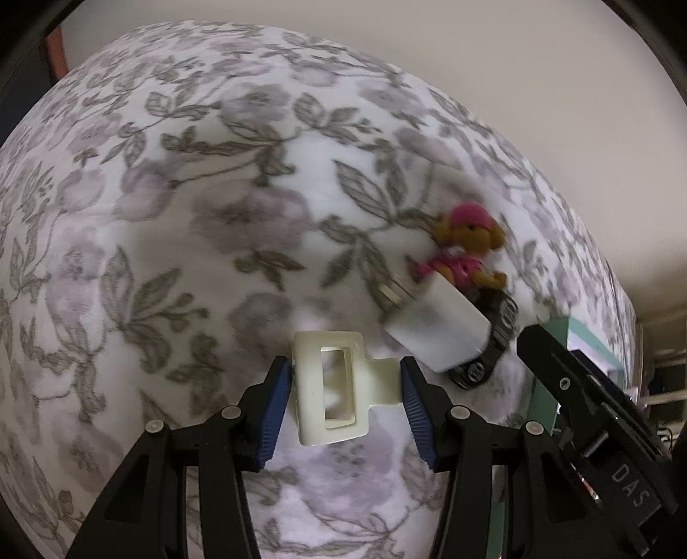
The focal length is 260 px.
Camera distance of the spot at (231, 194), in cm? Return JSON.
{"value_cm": 14.5}
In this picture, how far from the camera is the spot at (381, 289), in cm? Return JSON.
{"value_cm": 15.5}
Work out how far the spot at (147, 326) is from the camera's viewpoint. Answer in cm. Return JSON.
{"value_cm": 11.5}
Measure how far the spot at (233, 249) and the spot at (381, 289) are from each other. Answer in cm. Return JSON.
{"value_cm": 8.9}
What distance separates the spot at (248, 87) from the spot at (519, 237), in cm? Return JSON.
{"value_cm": 28.7}
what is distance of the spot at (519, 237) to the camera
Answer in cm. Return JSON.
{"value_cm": 20.5}
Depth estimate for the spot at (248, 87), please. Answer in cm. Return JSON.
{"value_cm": 17.3}
